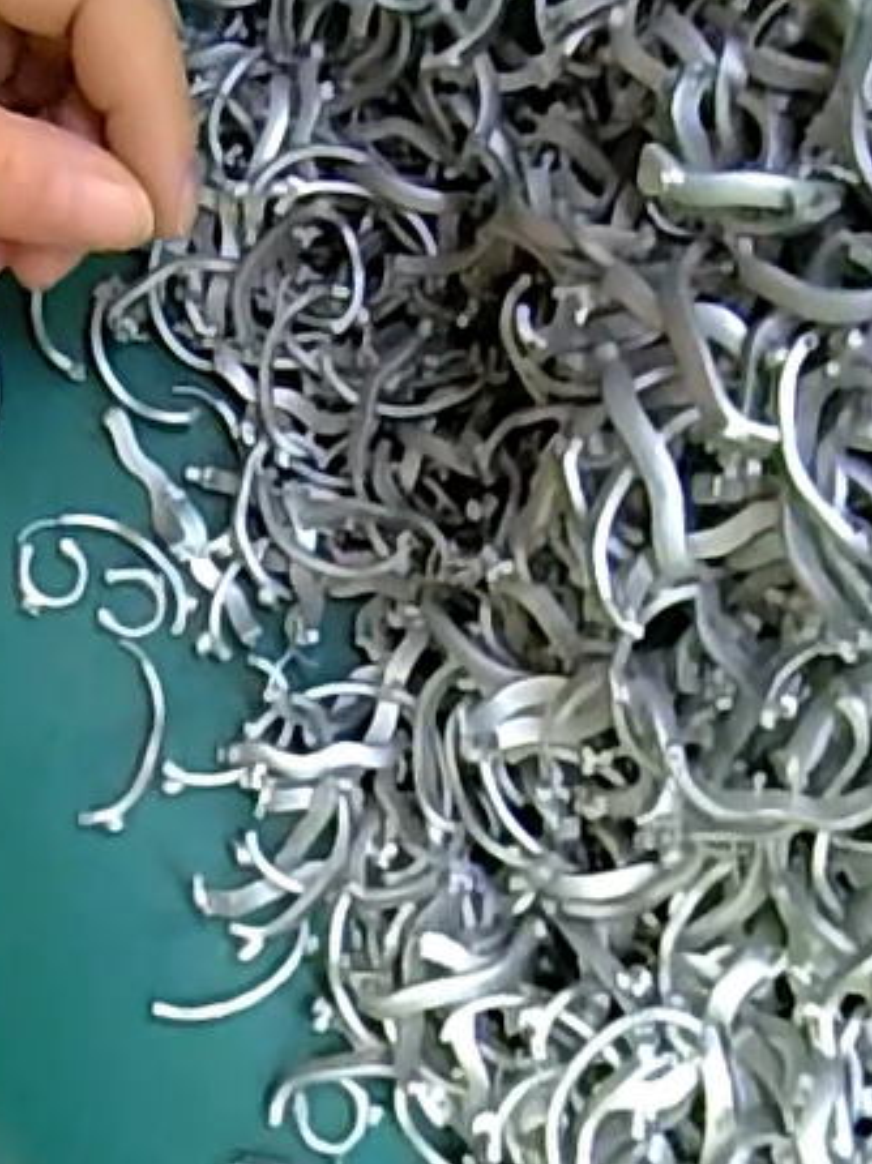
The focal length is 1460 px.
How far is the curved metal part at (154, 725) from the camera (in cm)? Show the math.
Endpoints: (153, 657), (105, 833)
Real size ≈ 3.4 cm
Size in pixels = sqrt((153 - 105)^2 + (833 - 657)^2) = 182 px
Distance = focal length * real size / size in pixels = 1460 * 3.4 / 182 = 27.3 cm
